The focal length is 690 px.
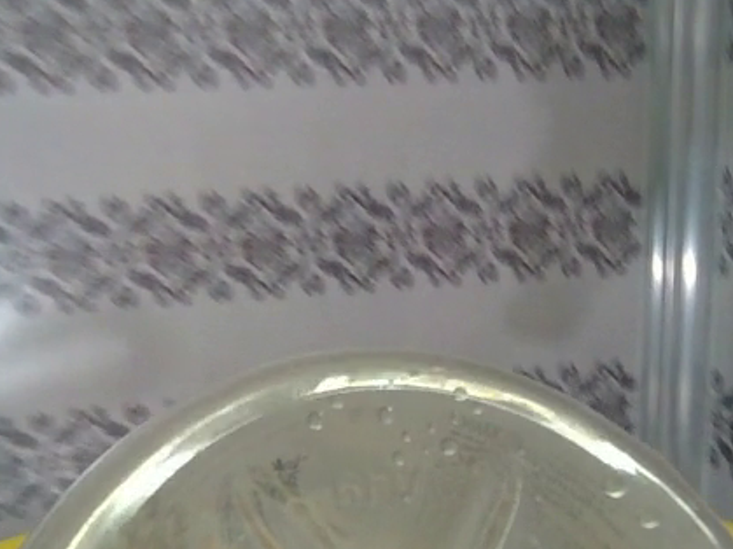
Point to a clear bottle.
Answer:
(373, 520)

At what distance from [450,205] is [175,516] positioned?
406mm

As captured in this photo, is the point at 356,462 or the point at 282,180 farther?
the point at 282,180

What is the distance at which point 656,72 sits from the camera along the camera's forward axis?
0.458m

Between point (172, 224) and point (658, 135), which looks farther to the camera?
point (658, 135)

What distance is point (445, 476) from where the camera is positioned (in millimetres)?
73

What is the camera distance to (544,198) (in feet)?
1.539

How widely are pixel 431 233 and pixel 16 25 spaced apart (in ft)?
0.922

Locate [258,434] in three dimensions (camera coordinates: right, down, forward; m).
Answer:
(-0.012, 0.017, 0.073)

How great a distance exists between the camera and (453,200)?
1.510ft

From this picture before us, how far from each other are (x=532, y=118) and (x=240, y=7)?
200 mm

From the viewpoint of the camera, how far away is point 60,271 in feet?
1.405

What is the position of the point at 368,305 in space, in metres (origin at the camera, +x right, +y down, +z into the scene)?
(0.001, 0.020, 0.463)

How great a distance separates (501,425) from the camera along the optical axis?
76mm

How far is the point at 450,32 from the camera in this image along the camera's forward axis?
1.452 feet

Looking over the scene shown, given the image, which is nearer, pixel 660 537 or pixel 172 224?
pixel 660 537

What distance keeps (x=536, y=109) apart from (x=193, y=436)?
42.7 centimetres

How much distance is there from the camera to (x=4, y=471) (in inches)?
17.35
